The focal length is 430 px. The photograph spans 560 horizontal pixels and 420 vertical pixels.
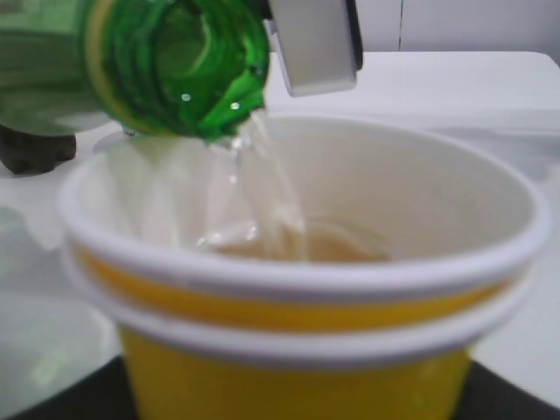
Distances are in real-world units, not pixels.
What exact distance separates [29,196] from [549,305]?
1.057ft

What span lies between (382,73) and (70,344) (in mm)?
436

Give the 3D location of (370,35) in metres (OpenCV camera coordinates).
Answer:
(0.133, -0.236, 0.637)

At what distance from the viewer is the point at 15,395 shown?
0.170 m

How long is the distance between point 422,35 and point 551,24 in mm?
159

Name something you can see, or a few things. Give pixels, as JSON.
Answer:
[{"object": "cup", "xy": [298, 298]}]

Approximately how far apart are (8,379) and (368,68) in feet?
1.563

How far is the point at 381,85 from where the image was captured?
0.475 m

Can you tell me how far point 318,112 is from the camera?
41.7 cm

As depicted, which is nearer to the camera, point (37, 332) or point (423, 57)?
point (37, 332)

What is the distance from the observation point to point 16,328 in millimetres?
201

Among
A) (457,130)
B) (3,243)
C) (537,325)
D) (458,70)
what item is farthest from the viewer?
(458,70)

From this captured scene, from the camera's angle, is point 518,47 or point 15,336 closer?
point 15,336

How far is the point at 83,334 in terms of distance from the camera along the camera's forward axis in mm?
195

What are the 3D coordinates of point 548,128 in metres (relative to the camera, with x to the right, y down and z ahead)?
(0.218, -0.055, 0.353)

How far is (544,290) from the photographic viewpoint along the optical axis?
0.200m

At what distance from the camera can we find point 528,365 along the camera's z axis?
167 mm

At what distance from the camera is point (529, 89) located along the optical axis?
433 millimetres
